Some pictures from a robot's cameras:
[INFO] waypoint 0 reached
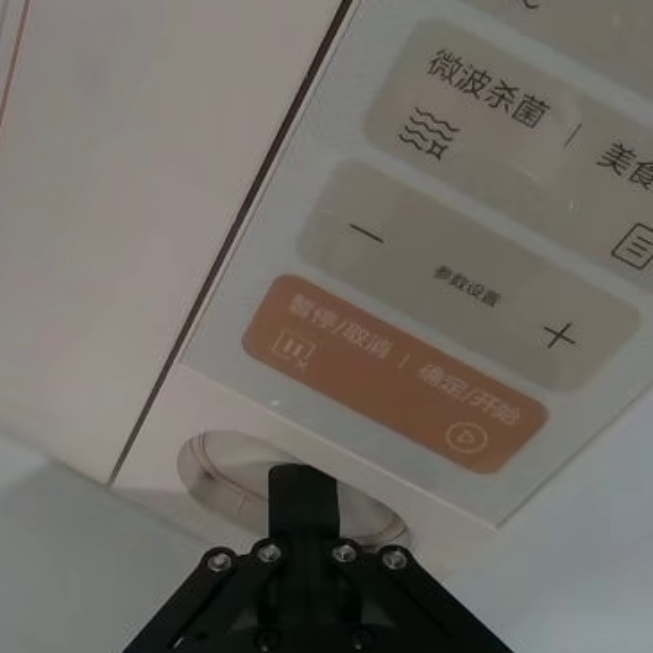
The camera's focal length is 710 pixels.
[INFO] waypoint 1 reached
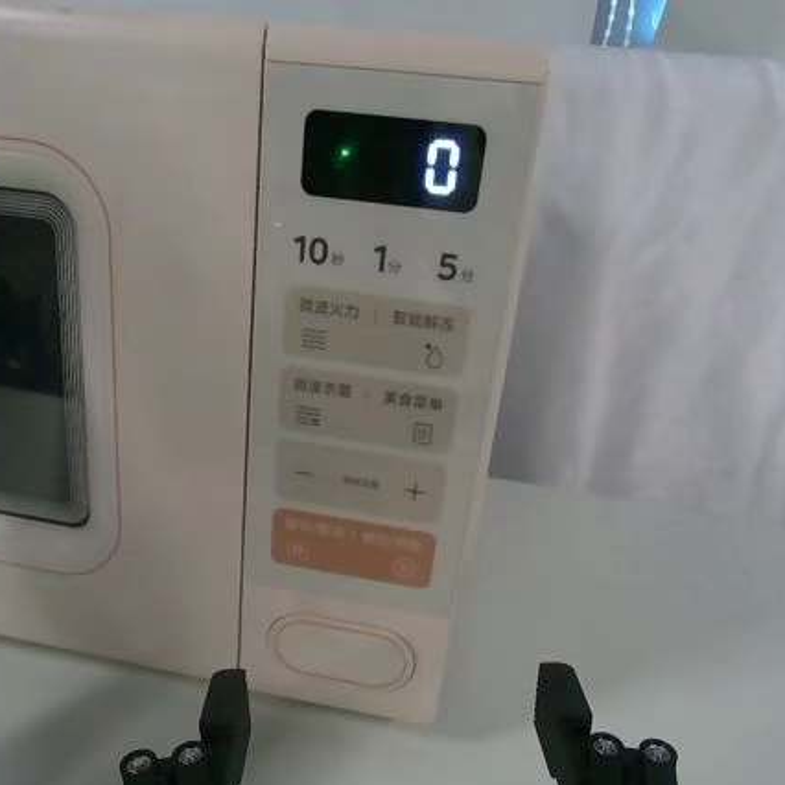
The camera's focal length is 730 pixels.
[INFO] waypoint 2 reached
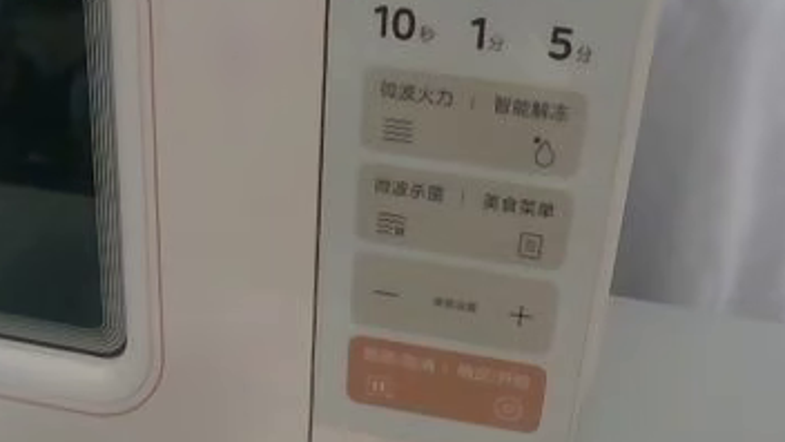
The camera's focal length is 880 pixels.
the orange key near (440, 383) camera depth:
26 cm.
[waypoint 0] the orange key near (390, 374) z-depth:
14 cm.
